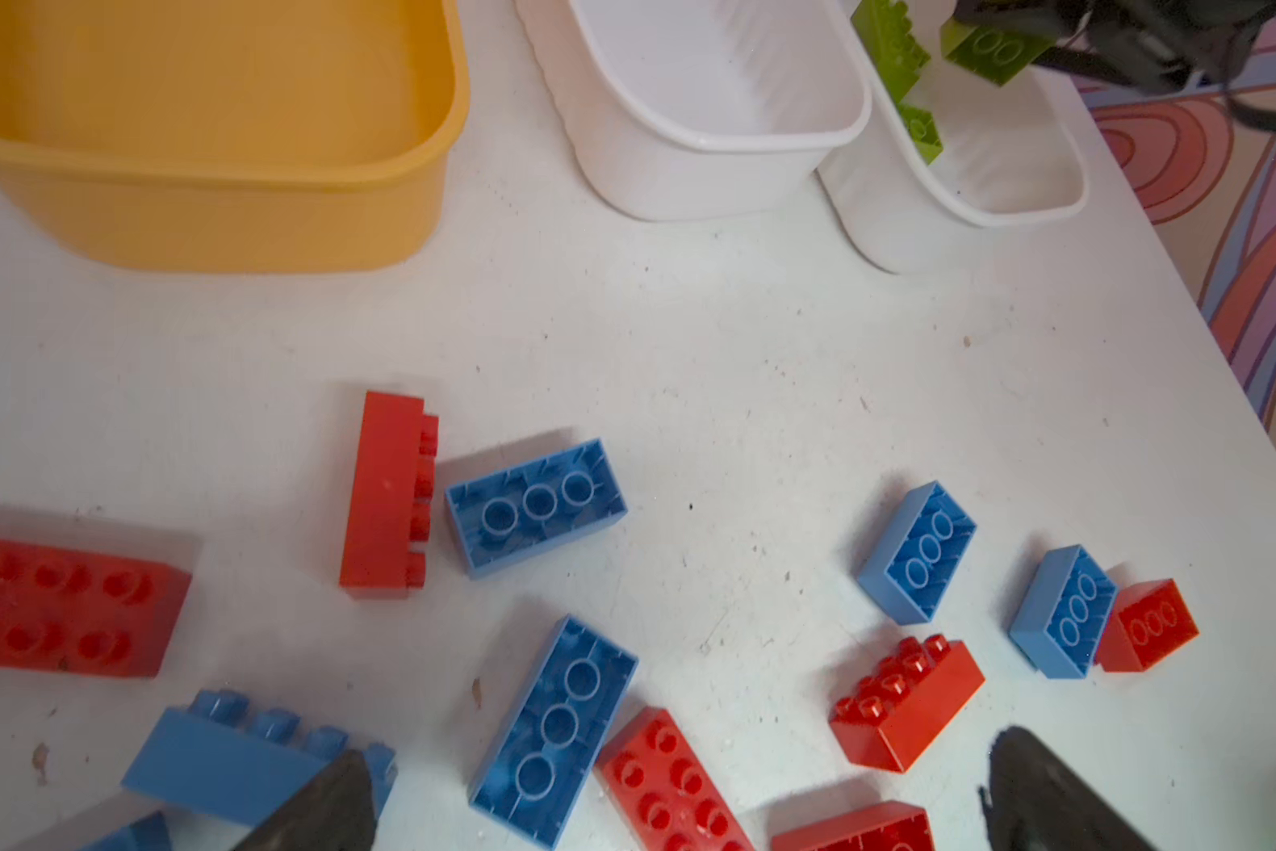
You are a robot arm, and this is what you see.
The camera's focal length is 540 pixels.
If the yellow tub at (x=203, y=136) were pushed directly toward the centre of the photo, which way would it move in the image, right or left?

right

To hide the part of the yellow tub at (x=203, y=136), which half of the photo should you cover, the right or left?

left

